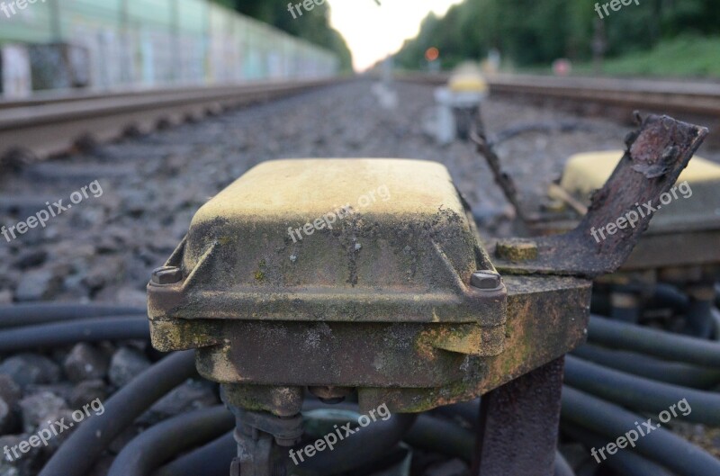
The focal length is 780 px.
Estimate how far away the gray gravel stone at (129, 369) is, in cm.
74.3
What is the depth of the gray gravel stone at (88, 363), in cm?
74.9
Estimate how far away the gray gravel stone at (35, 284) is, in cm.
98.5
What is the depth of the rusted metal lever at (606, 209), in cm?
54.9
